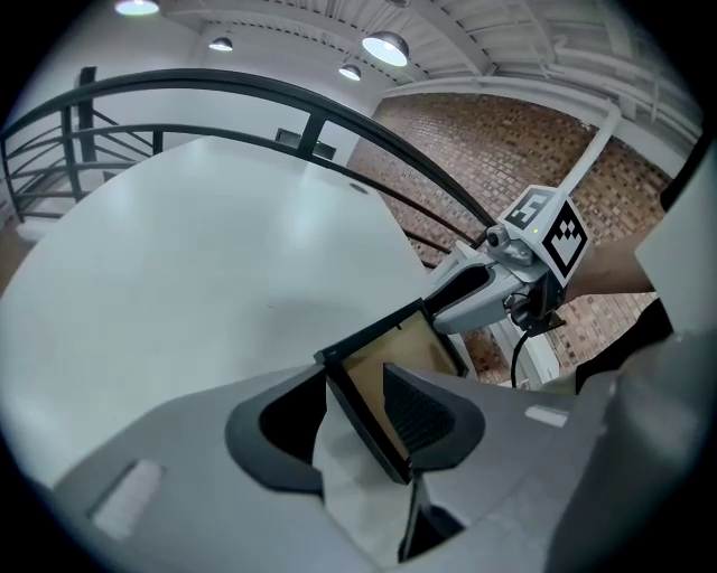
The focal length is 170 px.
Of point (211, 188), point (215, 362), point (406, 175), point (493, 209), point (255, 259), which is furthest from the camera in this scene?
point (406, 175)

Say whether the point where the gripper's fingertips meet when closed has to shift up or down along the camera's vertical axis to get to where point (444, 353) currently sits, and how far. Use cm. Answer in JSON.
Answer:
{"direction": "down", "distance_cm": 3.1}

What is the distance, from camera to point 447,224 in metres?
1.031

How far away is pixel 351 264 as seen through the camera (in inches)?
8.94

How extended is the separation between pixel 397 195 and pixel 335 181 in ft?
1.562

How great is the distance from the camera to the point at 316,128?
0.492 m

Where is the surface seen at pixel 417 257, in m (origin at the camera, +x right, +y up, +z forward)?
(0.125, 0.050, 0.342)

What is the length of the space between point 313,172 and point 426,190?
7.008 ft

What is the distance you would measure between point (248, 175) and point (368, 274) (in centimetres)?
30.4

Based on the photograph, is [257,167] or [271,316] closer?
[271,316]

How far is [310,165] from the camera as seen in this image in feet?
1.494

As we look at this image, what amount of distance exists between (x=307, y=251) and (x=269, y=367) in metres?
0.140

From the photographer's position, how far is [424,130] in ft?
6.829

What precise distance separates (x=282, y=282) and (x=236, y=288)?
0.043 metres

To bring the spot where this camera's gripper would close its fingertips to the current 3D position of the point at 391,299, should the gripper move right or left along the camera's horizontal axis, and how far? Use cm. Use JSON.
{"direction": "right", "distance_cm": 3.6}

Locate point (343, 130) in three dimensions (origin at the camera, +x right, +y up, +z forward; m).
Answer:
(-0.418, 4.378, 3.898)

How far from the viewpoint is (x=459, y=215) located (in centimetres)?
157.9

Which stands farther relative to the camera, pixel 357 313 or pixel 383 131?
pixel 383 131

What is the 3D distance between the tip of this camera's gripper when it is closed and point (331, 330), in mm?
53

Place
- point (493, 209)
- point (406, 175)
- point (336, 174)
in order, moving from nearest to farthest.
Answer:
point (336, 174)
point (493, 209)
point (406, 175)

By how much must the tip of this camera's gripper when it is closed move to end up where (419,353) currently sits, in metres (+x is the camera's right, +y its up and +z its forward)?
(0.056, -0.021, 0.051)

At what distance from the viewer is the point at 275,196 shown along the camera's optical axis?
0.835 feet

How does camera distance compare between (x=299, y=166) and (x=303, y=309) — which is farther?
(x=299, y=166)

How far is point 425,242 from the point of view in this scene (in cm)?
112.4

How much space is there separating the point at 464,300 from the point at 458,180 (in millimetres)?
2140

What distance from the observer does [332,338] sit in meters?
0.145

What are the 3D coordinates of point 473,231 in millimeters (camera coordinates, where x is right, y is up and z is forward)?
(1137, 500, 1441)
